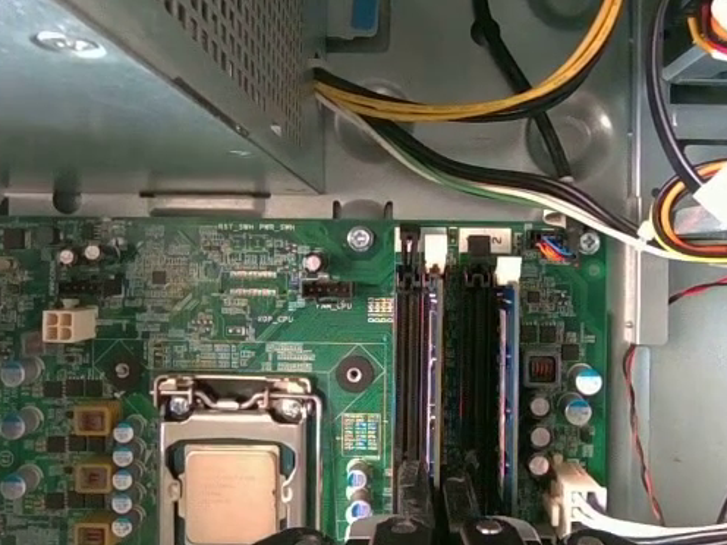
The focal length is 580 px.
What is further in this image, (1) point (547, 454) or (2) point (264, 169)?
(1) point (547, 454)

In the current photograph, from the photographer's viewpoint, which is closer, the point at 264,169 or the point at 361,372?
the point at 264,169

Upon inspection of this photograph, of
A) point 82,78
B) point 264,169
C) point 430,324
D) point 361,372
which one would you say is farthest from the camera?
point 361,372

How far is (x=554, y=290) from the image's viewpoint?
0.596ft

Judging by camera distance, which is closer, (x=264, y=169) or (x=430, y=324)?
(x=264, y=169)

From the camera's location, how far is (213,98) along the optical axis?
0.087 m

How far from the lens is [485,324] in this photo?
171 millimetres

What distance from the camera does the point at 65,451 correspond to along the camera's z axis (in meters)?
0.194

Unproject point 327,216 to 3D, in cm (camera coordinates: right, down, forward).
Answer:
(-1.2, -1.9, 19.4)

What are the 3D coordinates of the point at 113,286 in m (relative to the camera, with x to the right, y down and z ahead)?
(-0.080, 0.004, 0.192)

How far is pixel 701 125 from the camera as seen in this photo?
181mm

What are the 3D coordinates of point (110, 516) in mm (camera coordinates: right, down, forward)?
(-81, 78, 191)

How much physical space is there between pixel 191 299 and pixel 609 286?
137 millimetres

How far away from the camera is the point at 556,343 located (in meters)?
0.181

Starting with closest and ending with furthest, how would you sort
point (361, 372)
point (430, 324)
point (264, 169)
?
point (264, 169) < point (430, 324) < point (361, 372)

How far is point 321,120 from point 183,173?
0.054 metres

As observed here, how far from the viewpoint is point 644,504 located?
18.9cm

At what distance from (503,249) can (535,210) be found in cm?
1.9

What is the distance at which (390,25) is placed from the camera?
0.194 metres

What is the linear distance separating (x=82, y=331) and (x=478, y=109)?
13.8 cm

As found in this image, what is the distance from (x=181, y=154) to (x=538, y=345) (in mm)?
118

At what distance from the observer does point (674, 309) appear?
19.1 centimetres

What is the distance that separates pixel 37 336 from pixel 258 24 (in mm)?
136
